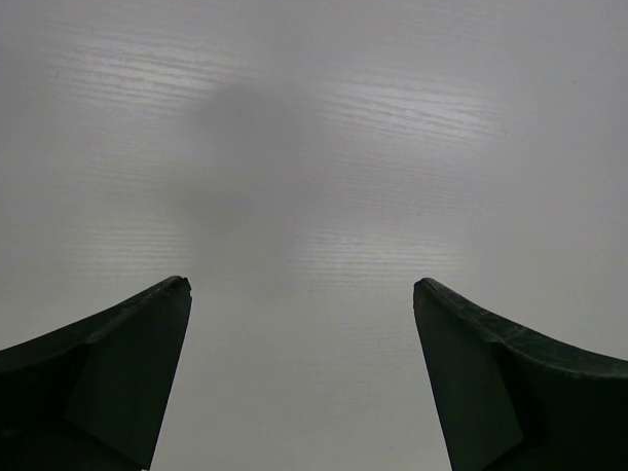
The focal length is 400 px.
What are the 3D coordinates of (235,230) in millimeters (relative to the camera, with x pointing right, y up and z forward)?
(-55, 3, 285)

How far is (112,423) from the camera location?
3.71 inches

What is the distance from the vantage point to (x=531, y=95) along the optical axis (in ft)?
0.998

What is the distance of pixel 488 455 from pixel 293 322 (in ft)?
0.779

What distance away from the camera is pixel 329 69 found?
0.267 m

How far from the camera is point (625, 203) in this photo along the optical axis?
35.5 cm

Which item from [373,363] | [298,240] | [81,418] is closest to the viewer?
[81,418]

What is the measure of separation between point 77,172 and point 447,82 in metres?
0.256

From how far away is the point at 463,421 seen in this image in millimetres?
102

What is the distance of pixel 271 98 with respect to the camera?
0.867 feet

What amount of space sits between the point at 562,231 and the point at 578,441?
34.2 cm

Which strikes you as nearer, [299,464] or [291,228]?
[291,228]

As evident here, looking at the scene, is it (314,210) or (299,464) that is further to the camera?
(299,464)

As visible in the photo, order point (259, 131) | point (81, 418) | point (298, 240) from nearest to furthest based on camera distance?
1. point (81, 418)
2. point (259, 131)
3. point (298, 240)

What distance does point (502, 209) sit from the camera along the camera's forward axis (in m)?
0.328

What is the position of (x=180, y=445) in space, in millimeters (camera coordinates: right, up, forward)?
(-110, -173, 328)

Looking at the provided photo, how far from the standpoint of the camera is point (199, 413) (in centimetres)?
32.3

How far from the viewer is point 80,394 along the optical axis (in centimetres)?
8.2

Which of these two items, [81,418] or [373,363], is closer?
[81,418]

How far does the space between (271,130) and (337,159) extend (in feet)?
0.166

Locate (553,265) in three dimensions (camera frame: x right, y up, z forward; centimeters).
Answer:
(21.7, -2.7, 35.8)

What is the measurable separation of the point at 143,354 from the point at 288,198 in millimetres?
188
